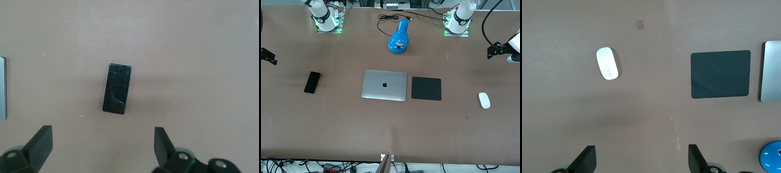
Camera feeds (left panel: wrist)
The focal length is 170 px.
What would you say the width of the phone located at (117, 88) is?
7.0 centimetres
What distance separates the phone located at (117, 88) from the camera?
55.2 centimetres
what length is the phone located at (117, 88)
15.7 centimetres
